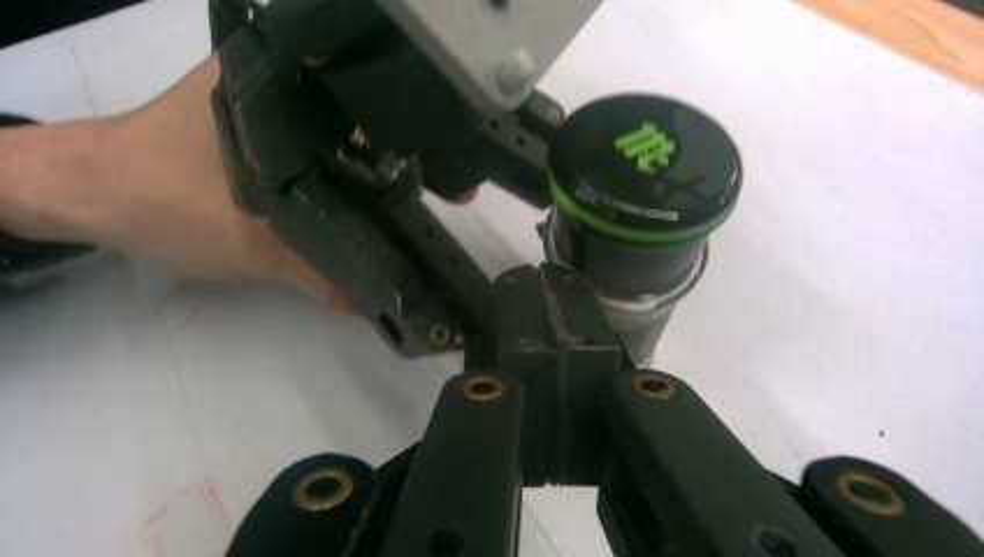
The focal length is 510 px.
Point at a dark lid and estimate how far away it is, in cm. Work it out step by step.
Location: (644, 161)
Opposite edges: (551, 169), (739, 169)
Span in the image = 739 − 551 = 188 px
True span ≈ 3.8 cm
Depth = focal length × true span ÷ span in the image = 510 × 3.8 ÷ 188 = 10.3 cm
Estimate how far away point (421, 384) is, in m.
0.196
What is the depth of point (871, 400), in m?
0.179
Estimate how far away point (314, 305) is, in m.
0.218
